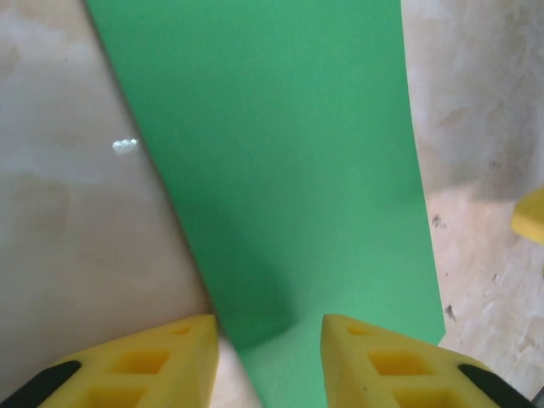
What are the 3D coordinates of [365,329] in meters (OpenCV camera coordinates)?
(0.024, 0.029, 0.080)

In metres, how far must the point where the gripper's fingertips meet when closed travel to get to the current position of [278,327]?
0.015

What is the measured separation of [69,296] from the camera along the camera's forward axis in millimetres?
74

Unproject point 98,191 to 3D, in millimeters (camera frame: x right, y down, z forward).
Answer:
(-37, -3, 73)

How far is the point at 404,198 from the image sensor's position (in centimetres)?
13.2

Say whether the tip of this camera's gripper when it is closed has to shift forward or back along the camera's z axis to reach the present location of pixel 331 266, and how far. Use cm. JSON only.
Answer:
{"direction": "forward", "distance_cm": 2.3}

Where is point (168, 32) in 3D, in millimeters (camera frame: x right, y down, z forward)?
(-22, -39, 75)

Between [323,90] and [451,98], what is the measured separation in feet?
0.239

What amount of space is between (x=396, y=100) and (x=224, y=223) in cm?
7.8

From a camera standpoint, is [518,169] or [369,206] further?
[518,169]

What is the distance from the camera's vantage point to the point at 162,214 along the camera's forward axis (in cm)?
8.2

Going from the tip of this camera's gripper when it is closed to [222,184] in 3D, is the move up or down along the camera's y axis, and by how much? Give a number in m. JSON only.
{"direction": "up", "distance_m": 0.040}

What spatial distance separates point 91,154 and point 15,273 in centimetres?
2.9

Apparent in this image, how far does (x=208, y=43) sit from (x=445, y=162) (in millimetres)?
115

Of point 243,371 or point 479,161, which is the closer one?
point 243,371

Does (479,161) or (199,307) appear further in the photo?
(479,161)

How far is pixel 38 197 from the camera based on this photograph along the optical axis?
0.221 ft

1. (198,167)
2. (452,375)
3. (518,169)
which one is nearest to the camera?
(452,375)

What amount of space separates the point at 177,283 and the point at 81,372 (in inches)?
1.19

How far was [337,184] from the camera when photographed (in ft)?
0.365

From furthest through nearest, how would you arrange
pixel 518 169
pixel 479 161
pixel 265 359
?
pixel 518 169 > pixel 479 161 > pixel 265 359

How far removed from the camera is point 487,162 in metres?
0.166

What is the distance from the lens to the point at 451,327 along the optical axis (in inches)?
6.89

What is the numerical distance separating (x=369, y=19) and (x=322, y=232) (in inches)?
2.76

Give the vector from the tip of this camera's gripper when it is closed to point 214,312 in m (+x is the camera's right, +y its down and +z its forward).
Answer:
(-0.016, -0.004, 0.001)

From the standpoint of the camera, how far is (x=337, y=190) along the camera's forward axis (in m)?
0.111

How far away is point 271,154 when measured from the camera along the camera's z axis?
9.5 centimetres
